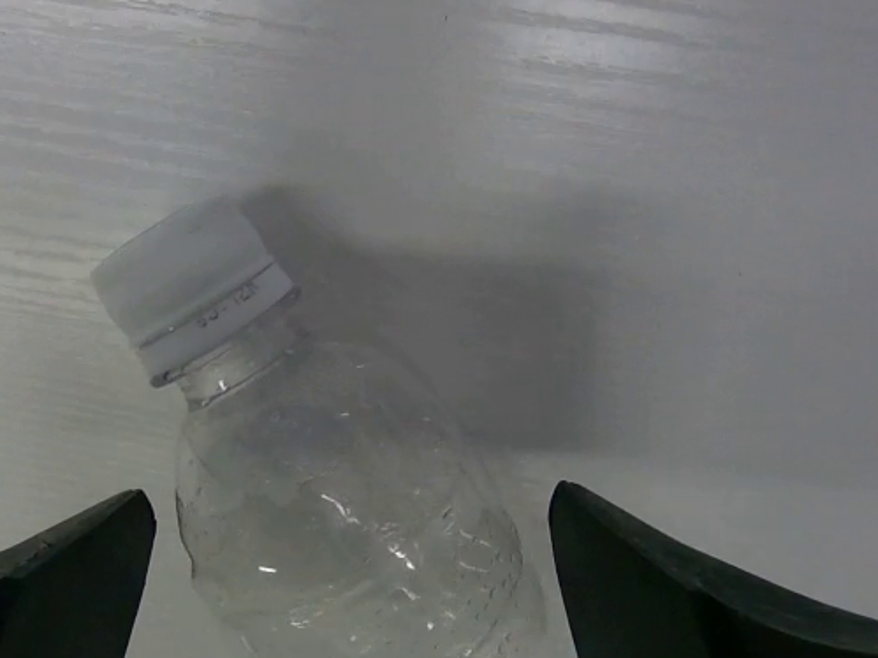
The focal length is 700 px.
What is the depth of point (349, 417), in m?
0.146
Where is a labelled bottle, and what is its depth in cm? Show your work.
Pixel: (349, 535)
Edge pixels: (215, 615), (473, 458)
Apparent span = √((473 − 215)² + (615 − 458)²) = 302 px
Actual span ≈ 6.7 cm
Distance from the camera = focal length × actual span ÷ apparent span = 700 × 6.7 ÷ 302 = 15.5 cm
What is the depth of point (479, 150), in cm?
13.2
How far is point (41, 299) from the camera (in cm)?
15.4
